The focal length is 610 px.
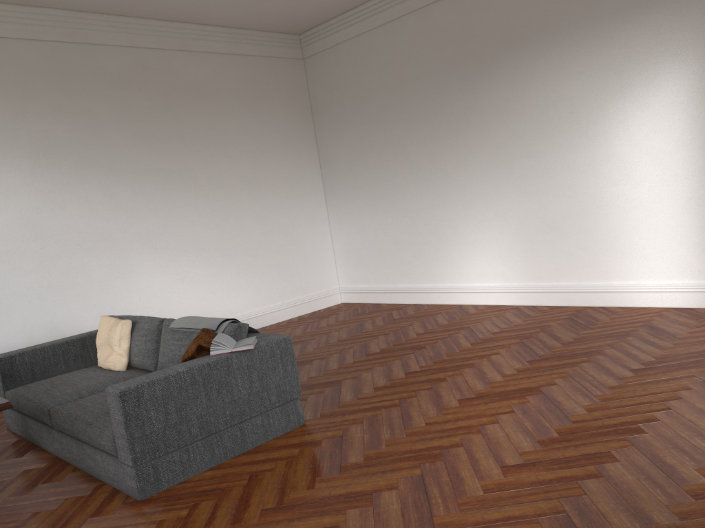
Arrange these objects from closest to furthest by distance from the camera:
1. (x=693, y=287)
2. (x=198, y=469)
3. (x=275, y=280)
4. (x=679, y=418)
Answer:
(x=679, y=418)
(x=198, y=469)
(x=693, y=287)
(x=275, y=280)

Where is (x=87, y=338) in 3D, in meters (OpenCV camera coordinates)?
(-2.45, 0.57, 5.63)

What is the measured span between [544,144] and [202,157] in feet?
13.6

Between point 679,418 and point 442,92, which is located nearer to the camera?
point 679,418

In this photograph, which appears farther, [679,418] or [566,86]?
[566,86]

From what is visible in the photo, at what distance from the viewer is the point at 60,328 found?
21.4ft

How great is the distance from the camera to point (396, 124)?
7.94 meters

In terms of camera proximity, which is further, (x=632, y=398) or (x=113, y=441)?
(x=632, y=398)

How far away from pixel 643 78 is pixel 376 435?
4314 millimetres

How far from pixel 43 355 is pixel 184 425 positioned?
2.45m

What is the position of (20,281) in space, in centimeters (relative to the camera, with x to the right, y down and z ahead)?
(-340, 4, 625)

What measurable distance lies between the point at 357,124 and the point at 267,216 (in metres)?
1.78

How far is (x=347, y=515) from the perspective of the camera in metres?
2.92

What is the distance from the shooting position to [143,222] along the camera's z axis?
7.18 m

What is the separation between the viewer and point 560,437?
3.42 m

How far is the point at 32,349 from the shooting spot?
531 cm

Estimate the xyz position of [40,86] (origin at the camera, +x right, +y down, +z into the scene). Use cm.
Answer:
(-328, -200, 642)

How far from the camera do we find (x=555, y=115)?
642 cm

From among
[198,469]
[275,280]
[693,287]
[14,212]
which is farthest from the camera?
[275,280]

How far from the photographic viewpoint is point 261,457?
3789 mm

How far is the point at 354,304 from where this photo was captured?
9038mm

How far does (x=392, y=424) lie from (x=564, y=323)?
273cm

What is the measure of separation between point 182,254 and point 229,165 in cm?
138
